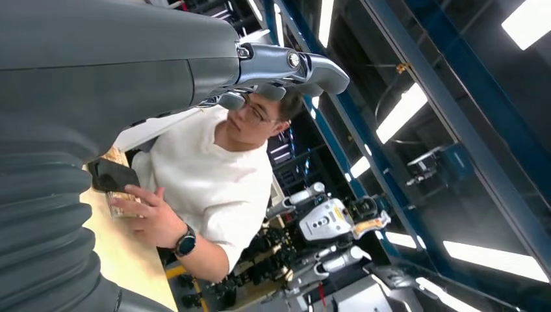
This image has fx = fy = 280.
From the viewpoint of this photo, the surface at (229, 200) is 0.84 m away.
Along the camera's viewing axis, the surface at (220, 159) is 0.86 m out.
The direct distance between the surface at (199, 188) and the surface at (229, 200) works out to 0.10 m.
